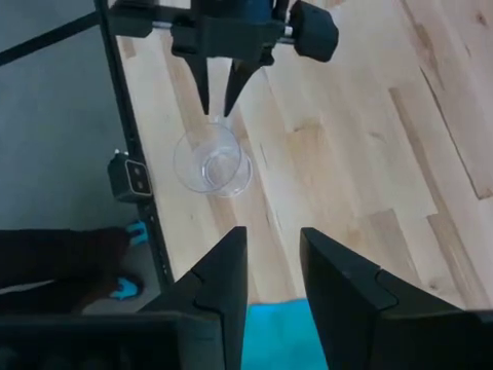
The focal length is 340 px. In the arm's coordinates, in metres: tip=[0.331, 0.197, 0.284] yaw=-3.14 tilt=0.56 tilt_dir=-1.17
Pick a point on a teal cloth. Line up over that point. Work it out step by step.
Teal cloth: at (282, 345)
Where the gripper would land: (317, 236)
Error right in the image ≈ -0.041 m
Error up in the image ≈ -0.122 m
Image right, in the arm's axes = (cos(yaw), sin(yaw)) = (cos(-3.14), sin(-3.14)) = (-1.000, -0.002)
Image up, in the arm's axes = (-sin(yaw), cos(yaw)) = (0.002, -1.000)
Move = error right × image right + error up × image up = -0.041 × (-1.000, -0.002) + (-0.122) × (0.002, -1.000) = (0.041, 0.122) m
Goal = tip + move = (0.331, 0.197) + (0.041, 0.122) = (0.372, 0.319) m
Distance to move = √(0.041² + 0.122²) = 0.129 m
Lined up before the move (within 0.02 m)? 0.129 ≥ 0.02, so no
